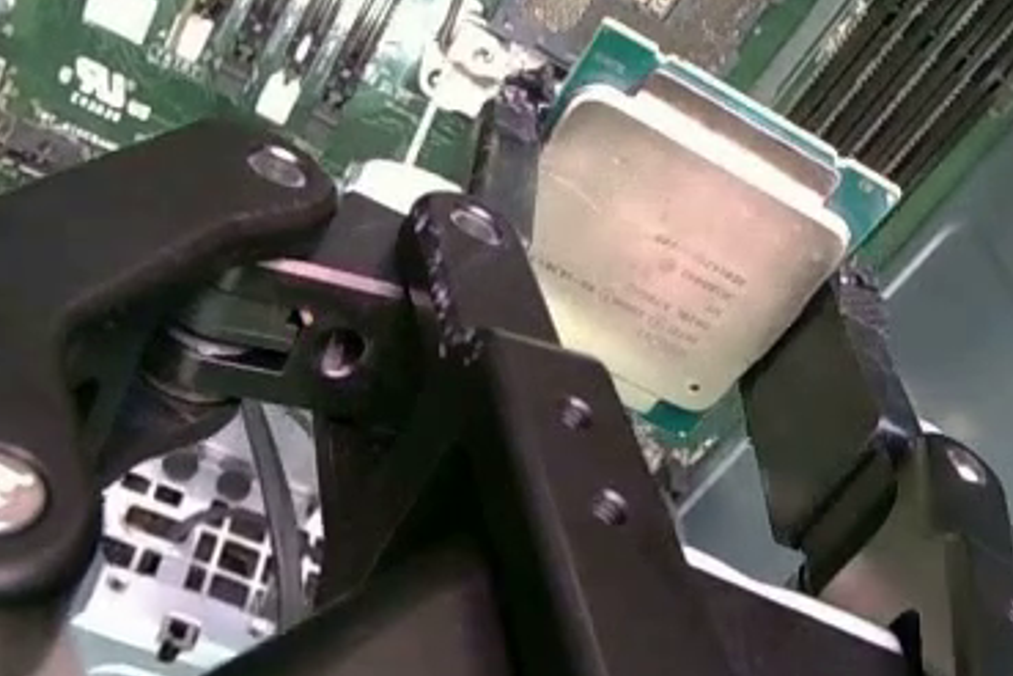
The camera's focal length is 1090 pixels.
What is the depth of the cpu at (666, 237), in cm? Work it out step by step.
Physical size ≈ 4.2 cm
Edges: (539, 160), (797, 316)
Size in pixels = √((797 - 539)² + (316 - 160)²) = 301 px
Depth = focal length × physical size / size in pixels = 1090 × 4.2 / 301 = 15.2 cm
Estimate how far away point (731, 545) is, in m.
0.286
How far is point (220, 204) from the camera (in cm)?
9.5
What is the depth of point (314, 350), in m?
0.105
